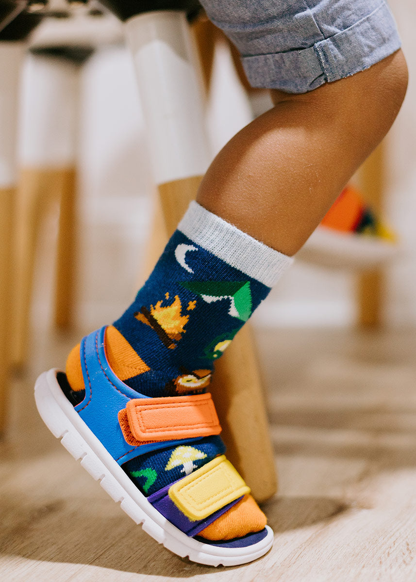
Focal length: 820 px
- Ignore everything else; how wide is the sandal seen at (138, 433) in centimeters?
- approx. 8 centimetres
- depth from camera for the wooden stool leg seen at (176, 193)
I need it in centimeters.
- approx. 50 centimetres
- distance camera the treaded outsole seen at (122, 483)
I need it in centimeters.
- approx. 45 centimetres
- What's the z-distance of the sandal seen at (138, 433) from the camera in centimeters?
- approx. 44 centimetres
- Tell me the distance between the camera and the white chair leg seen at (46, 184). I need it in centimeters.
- approx. 90 centimetres
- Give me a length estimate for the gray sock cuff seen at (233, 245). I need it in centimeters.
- approx. 6 centimetres
